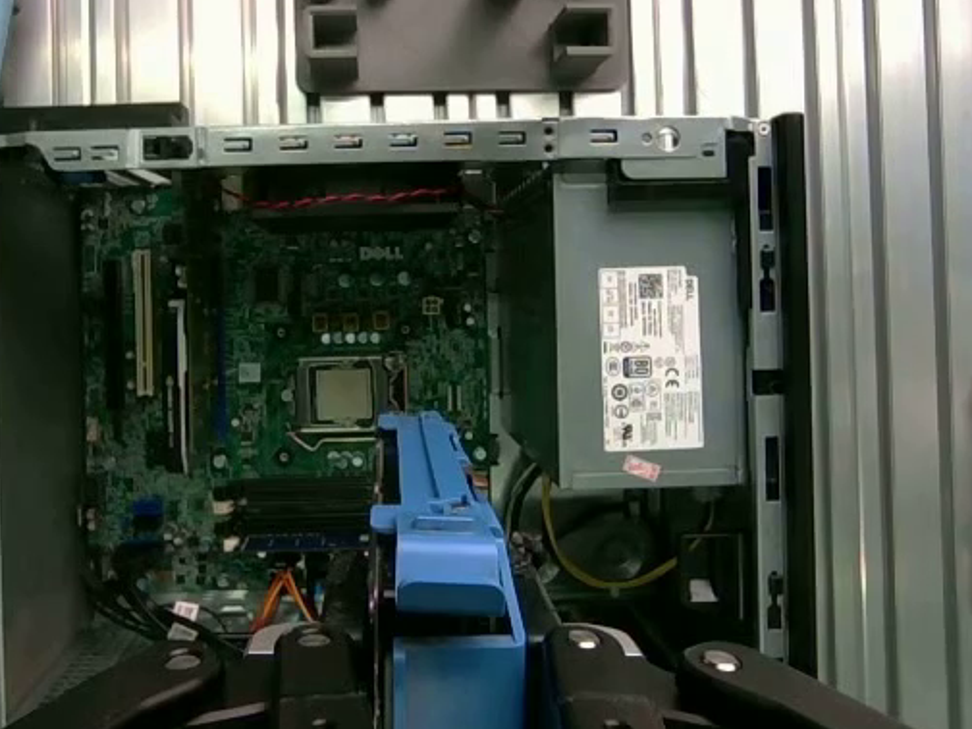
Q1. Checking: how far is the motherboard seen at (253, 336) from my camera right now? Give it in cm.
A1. 45.9

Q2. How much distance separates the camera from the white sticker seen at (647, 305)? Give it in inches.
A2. 12.7

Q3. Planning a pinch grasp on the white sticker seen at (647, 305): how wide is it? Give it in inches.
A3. 1.6

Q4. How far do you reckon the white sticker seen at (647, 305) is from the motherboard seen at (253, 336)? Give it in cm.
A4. 23.4

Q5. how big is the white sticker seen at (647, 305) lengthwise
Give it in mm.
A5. 77

